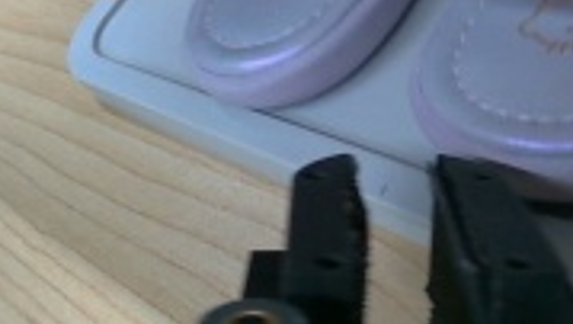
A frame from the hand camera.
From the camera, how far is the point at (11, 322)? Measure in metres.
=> 0.180 metres
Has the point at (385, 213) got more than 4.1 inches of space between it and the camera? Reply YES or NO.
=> YES
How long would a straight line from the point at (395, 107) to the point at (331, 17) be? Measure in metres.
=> 0.023 metres
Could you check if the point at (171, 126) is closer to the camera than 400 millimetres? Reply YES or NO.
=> YES
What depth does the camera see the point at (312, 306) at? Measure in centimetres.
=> 7.6 centimetres
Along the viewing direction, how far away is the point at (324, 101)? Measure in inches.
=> 5.9 inches
